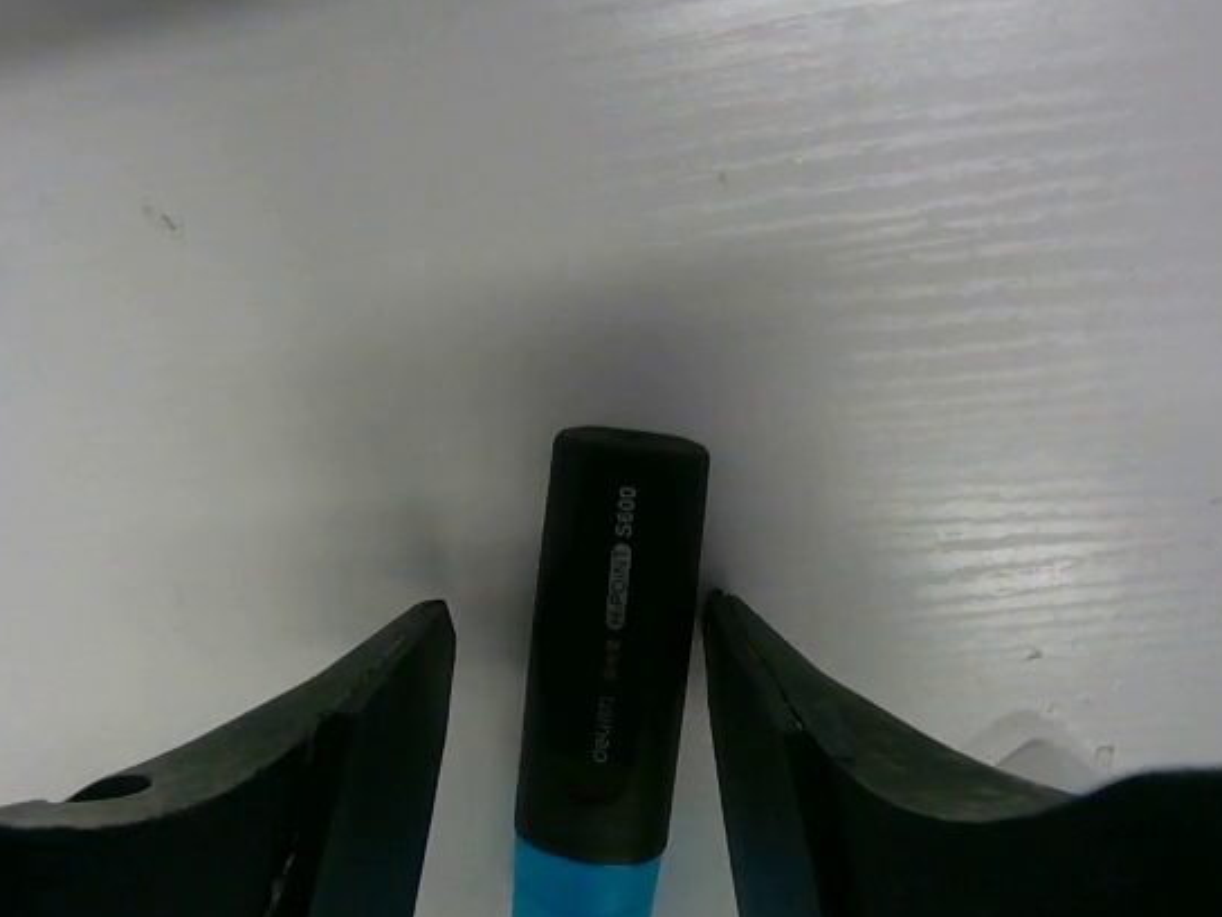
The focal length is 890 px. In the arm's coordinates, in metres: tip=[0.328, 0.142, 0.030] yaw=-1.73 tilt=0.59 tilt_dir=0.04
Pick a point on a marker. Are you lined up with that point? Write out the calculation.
Marker: pixel (616, 592)
Where the gripper would land: (577, 617)
Gap right in the image ≈ 0.009 m
Gap up in the image ≈ 0.009 m
Image right, in the arm's axes = (cos(yaw), sin(yaw)) = (cos(-1.73), sin(-1.73)) = (-0.159, -0.987)
Image up, in the arm's axes = (-sin(yaw), cos(yaw)) = (0.987, -0.159)
Move = gap right * image right + gap up * image up = 0.009 * (-0.159, -0.987) + 0.009 * (0.987, -0.159) = (0.007, -0.010) m
New position = tip + move = (0.328, 0.142) + (0.007, -0.010) = (0.335, 0.132) m
Distance to move = sqrt(0.007^2 + (-0.010)^2) = 0.012 m
Lined up (within 0.02 m)? 0.012 < 0.02, so yes
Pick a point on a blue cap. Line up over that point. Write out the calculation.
Blue cap: pixel (582, 913)
Where the gripper would land: (577, 617)
Gap right in the image ≈ 0.002 m
Gap up in the image ≈ -0.046 m
Image right, in the arm's axes = (cos(yaw), sin(yaw)) = (cos(-1.73), sin(-1.73)) = (-0.159, -0.987)
Image up, in the arm's axes = (-sin(yaw), cos(yaw)) = (0.987, -0.159)
Move = gap right * image right + gap up * image up = 0.002 * (-0.159, -0.987) + (-0.046) * (0.987, -0.159) = (-0.046, 0.005) m
New position = tip + move = (0.328, 0.142) + (-0.046, 0.005) = (0.282, 0.147) m
Distance to move = sqrt((-0.046)^2 + 0.005^2) = 0.046 m
Lined up before moving (within 0.02 m)? 0.046 >= 0.02, so no
